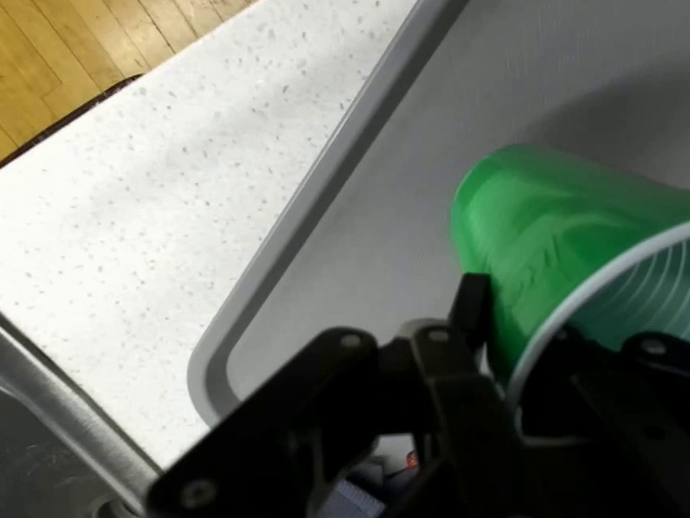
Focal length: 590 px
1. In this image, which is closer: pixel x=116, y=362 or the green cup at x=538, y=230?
The green cup at x=538, y=230
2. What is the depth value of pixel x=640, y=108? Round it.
Around 28 centimeters
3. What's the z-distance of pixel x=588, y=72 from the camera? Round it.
Around 27 centimeters
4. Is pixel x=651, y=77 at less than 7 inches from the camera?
No
